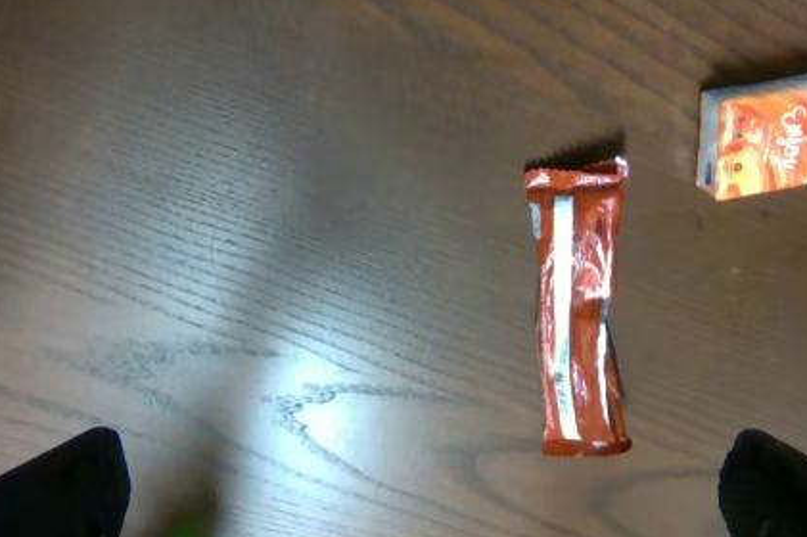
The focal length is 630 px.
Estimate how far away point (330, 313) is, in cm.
34.1
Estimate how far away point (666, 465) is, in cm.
40.3
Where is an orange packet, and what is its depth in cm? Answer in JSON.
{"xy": [783, 125], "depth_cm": 29.6}
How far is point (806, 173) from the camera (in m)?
0.305
